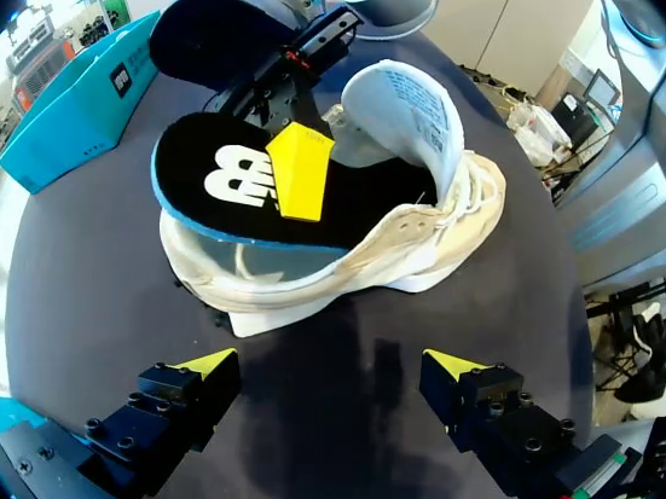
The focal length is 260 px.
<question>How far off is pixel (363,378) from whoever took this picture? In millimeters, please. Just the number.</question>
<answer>185</answer>
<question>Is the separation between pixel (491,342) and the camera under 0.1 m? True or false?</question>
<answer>false</answer>
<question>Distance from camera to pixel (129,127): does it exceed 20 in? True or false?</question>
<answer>false</answer>
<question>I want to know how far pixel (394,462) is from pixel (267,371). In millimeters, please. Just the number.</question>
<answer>136</answer>
